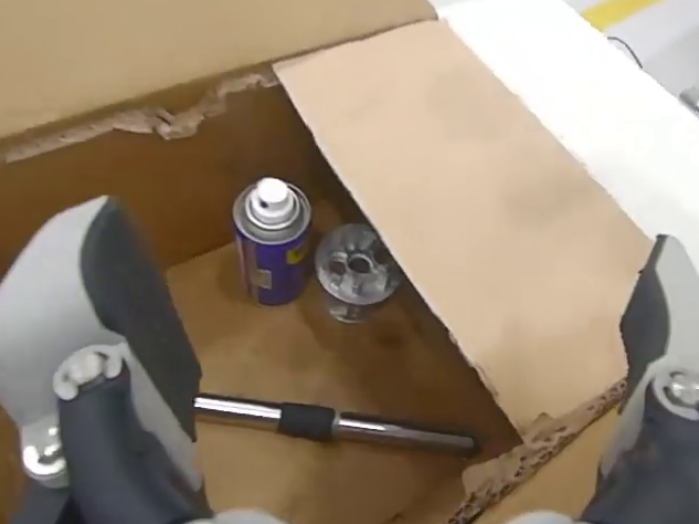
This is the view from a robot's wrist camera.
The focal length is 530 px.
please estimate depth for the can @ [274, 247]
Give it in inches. around 11.7 in
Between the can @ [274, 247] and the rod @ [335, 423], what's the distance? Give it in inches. around 4.5 in
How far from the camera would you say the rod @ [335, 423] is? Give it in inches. around 12.5 in
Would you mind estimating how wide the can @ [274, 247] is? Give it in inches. around 1.6 in
